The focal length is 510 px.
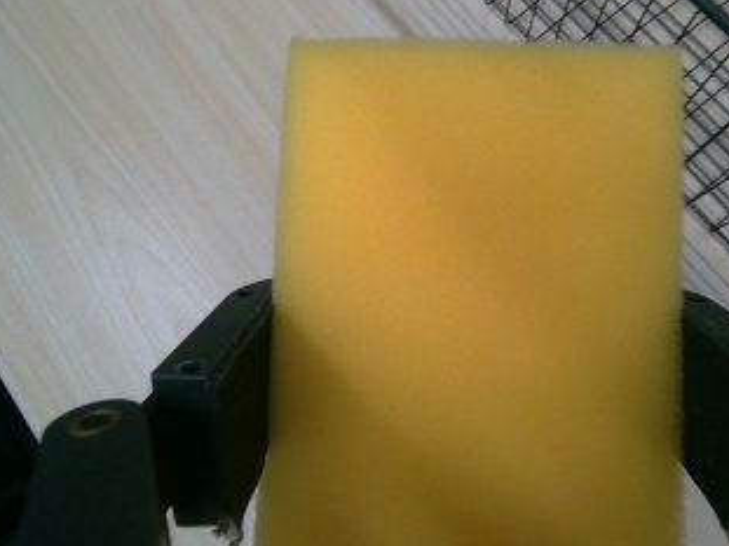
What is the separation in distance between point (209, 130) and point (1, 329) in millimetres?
117

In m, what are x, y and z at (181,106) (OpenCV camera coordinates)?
(-0.078, -0.072, 0.226)

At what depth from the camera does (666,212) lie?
0.08 m

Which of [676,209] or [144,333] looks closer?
[676,209]

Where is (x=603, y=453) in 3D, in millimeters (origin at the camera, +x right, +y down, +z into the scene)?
(38, 28, 77)

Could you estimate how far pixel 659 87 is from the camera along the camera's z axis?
3.08 inches

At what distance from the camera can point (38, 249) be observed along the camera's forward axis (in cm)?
22.5

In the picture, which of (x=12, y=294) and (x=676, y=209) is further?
(x=12, y=294)

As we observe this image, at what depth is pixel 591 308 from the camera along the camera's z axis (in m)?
0.08

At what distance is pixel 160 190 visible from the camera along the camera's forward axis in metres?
0.22

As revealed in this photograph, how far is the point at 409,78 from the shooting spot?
0.08 metres

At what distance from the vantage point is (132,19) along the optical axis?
0.24 metres

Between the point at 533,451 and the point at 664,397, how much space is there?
23 millimetres

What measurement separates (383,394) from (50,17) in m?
0.26

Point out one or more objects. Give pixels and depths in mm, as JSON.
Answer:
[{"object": "sponge", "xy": [479, 296], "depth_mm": 80}]

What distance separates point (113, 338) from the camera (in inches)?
8.35

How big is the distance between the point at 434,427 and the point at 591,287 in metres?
0.03
